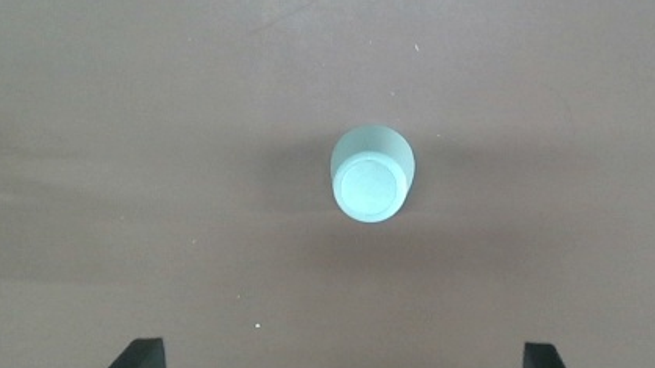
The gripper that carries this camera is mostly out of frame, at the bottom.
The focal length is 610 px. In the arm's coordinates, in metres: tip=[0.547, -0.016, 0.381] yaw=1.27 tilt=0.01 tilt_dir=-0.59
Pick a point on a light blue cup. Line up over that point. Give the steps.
Light blue cup: pixel (372, 157)
Where the gripper would land: (374, 165)
Offset right in the picture ≈ -0.002 m
Offset up in the picture ≈ 0.006 m
Picture right, in the arm's axes = (cos(yaw), sin(yaw)) = (cos(1.27), sin(1.27)) = (0.296, 0.955)
Picture up, in the arm's axes = (-sin(yaw), cos(yaw)) = (-0.955, 0.296)
Move = offset right · picture right + offset up · picture up = -0.002 · (0.296, 0.955) + 0.006 · (-0.955, 0.296) = (-0.006, 0.000) m
New position = tip + move = (0.547, -0.016) + (-0.006, 0.000) = (0.541, -0.016) m
Length of the move = √((-0.006)² + 0.000²) = 0.006 m
Lined up to begin with (within 0.02 m)? 0.006 < 0.02, so yes
